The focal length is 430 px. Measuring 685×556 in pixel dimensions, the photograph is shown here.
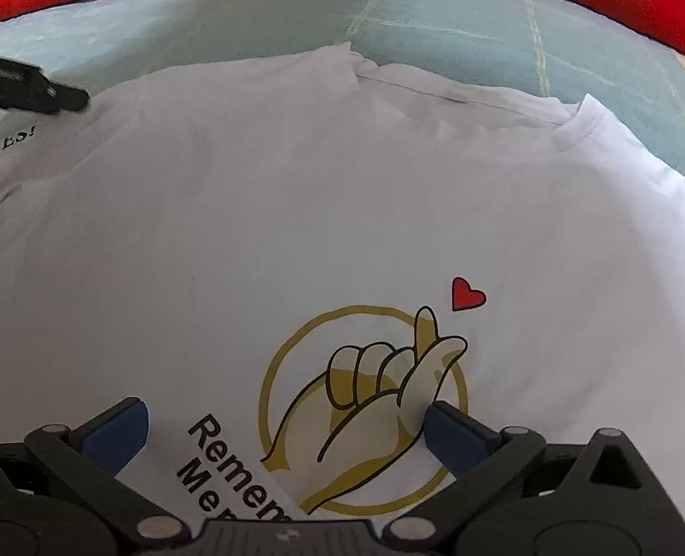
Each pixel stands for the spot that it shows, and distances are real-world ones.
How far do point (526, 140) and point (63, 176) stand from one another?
0.858 feet

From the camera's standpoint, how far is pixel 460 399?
0.139m

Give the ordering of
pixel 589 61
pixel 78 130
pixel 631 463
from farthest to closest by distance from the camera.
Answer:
pixel 589 61
pixel 78 130
pixel 631 463

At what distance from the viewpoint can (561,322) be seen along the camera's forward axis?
0.153 meters

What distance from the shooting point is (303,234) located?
0.178 metres

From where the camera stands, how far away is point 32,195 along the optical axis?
199 millimetres

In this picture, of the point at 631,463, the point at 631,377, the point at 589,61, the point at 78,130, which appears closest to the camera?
the point at 631,463

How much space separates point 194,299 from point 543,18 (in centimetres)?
40.3

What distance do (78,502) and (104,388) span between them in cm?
10.0

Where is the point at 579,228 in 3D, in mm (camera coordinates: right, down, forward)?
(111, -24, 179)

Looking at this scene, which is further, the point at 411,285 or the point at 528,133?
the point at 528,133

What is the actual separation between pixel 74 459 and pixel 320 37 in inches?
12.56

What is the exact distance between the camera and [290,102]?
231 millimetres

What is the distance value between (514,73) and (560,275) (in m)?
0.175

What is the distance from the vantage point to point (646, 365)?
0.142 m

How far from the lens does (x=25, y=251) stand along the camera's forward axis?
7.17 inches

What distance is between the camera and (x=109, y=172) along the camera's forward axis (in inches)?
8.19

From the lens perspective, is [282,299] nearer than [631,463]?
No

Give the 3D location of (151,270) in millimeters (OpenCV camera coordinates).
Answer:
(-81, -4, 172)

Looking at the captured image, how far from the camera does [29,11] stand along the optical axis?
507 mm

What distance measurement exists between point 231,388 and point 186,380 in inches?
0.70

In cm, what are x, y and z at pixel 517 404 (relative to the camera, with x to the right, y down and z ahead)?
(6.2, 4.2, 13.6)

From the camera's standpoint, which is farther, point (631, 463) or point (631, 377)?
point (631, 377)
